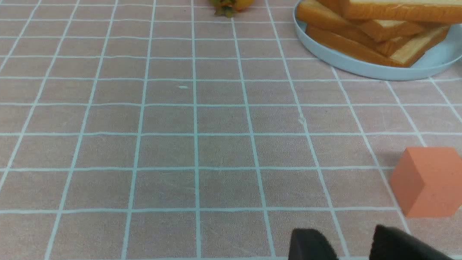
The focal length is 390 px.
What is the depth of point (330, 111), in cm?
40.7
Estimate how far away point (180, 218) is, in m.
0.299
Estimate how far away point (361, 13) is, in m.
0.383
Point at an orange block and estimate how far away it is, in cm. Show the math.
Location: (430, 181)
Edges: (429, 147), (429, 217)
Size in pixels = 217 - 147 = 70 px
True size ≈ 5.2 cm
Depth = focal length * true size / size in pixels = 390 * 5.2 / 70 = 29.0 cm
